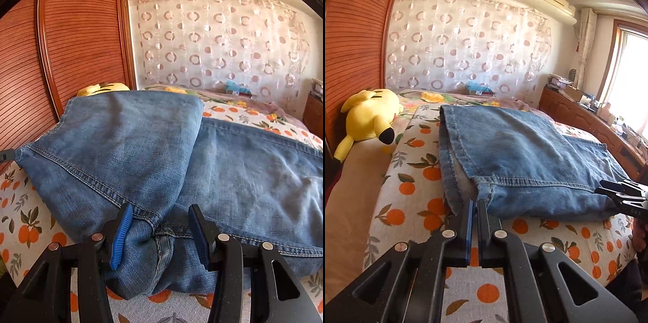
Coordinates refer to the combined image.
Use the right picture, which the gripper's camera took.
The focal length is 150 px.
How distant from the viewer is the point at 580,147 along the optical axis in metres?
0.36

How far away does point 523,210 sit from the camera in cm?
14.7

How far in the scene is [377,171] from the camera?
1.317 ft

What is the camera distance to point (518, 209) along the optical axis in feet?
0.48

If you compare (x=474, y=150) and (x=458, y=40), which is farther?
(x=458, y=40)

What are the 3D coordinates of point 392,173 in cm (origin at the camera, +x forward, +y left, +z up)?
(17.1, 12.1, -1.4)

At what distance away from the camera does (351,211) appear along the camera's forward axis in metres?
0.28

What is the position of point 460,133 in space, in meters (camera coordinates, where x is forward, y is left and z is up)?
(0.209, 0.036, 0.038)

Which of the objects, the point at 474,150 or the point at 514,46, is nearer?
the point at 474,150

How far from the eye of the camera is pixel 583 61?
1.48m

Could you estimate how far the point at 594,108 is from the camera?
1.49 meters

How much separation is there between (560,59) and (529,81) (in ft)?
2.23

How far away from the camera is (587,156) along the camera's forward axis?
337 mm

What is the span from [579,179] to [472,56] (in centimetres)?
194.1

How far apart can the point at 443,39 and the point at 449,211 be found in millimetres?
1968

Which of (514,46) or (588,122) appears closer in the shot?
(588,122)

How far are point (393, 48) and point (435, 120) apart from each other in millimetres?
1856

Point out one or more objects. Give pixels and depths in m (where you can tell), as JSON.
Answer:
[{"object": "folded blue denim pants", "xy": [518, 159], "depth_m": 0.188}, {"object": "ribbed red-brown wooden headboard", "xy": [342, 62]}]
